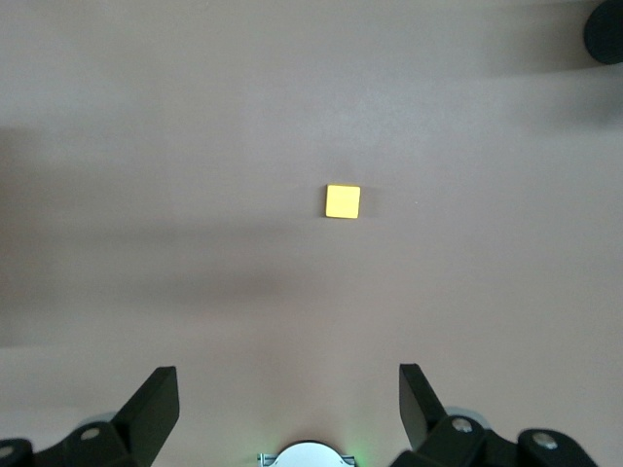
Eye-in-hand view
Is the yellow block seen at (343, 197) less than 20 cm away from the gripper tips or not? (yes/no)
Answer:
no
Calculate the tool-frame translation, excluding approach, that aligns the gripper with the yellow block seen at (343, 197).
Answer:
right: 6.1 cm / up: 6.9 cm
